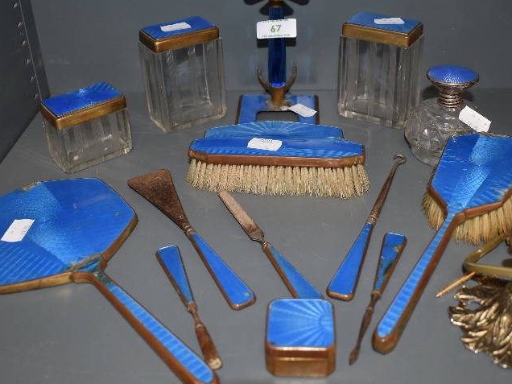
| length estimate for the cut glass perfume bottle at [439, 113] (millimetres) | 90 |
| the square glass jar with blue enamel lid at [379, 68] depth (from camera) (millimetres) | 798 |
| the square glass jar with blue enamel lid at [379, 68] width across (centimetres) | 7.9 |
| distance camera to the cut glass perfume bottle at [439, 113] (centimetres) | 72.2 |
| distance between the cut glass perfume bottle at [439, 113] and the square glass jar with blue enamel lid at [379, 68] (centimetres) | 9.9 |
